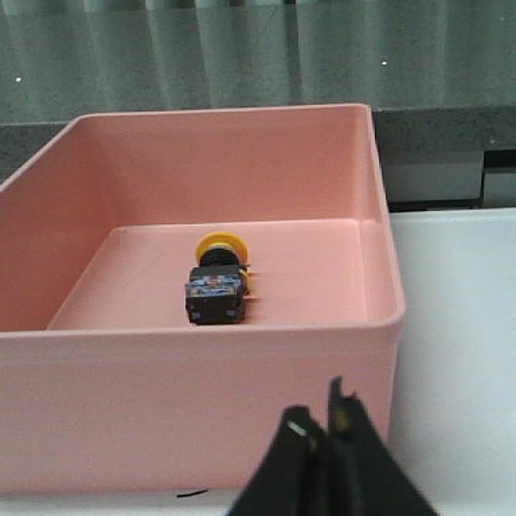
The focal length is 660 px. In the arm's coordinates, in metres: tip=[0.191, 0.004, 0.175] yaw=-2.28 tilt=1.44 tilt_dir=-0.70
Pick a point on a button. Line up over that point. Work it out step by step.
Button: pixel (218, 282)
Spot straight below the gripper: below the picture
Gap right in the picture ≈ -0.077 m
Gap up in the picture ≈ 0.294 m
Picture right, in the arm's axes = (cos(yaw), sin(yaw)) = (cos(-2.28), sin(-2.28)) = (-0.651, -0.759)
Picture up, in the arm's axes = (-sin(yaw), cos(yaw)) = (0.759, -0.651)
Move = gap right · picture right + gap up · picture up = -0.077 · (-0.651, -0.759) + 0.294 · (0.759, -0.651) = (0.273, -0.133) m
New position = tip + move = (0.191, 0.004) + (0.273, -0.133) = (0.464, -0.129) m
Length of the move = √(0.273² + (-0.133)²) = 0.304 m
Lined up before the move (within 0.02 m)? 0.304 ≥ 0.02, so no
